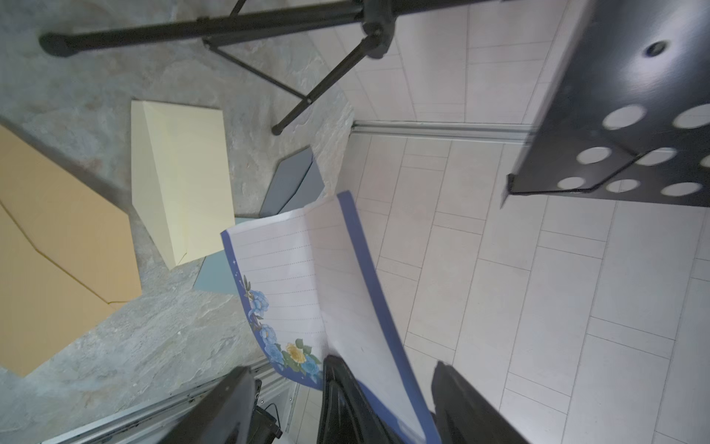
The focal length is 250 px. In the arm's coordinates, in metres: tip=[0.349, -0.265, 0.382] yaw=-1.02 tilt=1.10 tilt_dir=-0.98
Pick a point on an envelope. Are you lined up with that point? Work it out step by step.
Envelope: pixel (70, 278)
Spot straight below the gripper: (20, 215)
Error right in the image ≈ 0.011 m
Error up in the image ≈ -0.077 m
Image right, in the arm's axes = (cos(yaw), sin(yaw)) = (cos(-1.02), sin(-1.02)) = (0.523, -0.852)
Image up, in the arm's axes = (-sin(yaw), cos(yaw)) = (0.852, 0.523)
Move = error right * image right + error up * image up = 0.011 * (0.523, -0.852) + (-0.077) * (0.852, 0.523) = (-0.060, -0.050) m
New position = tip + move = (0.349, -0.265) + (-0.060, -0.050) = (0.289, -0.315) m
Distance to move = sqrt((-0.060)^2 + (-0.050)^2) = 0.078 m
Lined up (within 0.02 m)? 0.078 >= 0.02, so no
